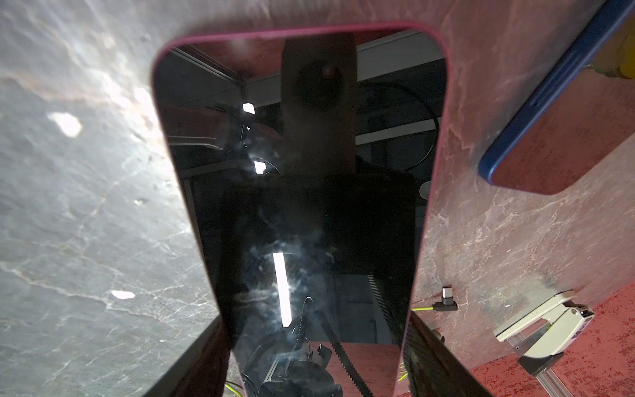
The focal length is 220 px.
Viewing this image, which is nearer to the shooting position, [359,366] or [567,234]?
[359,366]

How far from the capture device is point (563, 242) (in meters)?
0.200

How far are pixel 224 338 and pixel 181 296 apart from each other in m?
0.045

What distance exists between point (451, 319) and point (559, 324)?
0.196 meters

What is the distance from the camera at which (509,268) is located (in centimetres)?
20.7

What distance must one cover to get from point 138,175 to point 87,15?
0.130 feet

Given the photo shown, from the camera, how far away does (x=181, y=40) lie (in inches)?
2.13

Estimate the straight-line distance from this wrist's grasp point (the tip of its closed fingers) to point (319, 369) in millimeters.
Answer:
21

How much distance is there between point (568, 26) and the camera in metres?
0.076

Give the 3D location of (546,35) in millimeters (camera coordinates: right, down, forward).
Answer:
(80, -52, 77)

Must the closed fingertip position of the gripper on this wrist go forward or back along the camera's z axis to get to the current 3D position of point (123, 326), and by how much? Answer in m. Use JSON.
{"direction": "forward", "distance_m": 0.024}

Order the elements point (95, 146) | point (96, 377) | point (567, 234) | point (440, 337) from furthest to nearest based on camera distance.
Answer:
point (440, 337) → point (567, 234) → point (96, 377) → point (95, 146)

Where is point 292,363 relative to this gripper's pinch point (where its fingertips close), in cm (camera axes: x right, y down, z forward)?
(-1.0, 1.7, 0.1)

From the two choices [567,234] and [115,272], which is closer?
[115,272]

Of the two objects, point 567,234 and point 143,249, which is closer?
point 143,249

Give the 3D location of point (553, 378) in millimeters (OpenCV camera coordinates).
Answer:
(634, 455, 592)

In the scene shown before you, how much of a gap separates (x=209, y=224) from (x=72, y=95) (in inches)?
1.77

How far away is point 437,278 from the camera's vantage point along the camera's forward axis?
0.594ft

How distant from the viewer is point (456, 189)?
0.116 metres

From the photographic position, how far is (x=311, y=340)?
9.0 centimetres

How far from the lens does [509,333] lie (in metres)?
0.382

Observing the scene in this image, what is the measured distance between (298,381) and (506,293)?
0.911ft

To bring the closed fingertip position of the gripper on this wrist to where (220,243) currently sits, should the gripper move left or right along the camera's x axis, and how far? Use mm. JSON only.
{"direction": "left", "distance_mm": 31}

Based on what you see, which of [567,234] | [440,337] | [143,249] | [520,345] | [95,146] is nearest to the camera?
[95,146]

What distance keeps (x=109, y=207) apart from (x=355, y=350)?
0.106 meters

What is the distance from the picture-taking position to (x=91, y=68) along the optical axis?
2.13 inches

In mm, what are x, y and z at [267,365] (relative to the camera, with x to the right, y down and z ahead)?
(-21, 68, 96)
